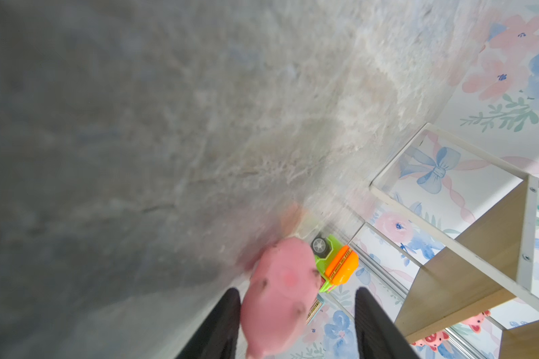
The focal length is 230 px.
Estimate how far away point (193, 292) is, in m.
0.080
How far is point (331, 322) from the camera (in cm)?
81.3
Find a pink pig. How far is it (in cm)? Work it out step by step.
Position in the image: (286, 278)
Endpoints: (247, 291), (307, 314)
Span in the image = √((307 − 247)² + (314 − 291)²) = 64 px
Real span ≈ 2.7 cm
Distance from the camera = focal length × real span ÷ span in the image = 230 × 2.7 ÷ 64 = 9.7 cm
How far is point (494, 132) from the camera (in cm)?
48.8
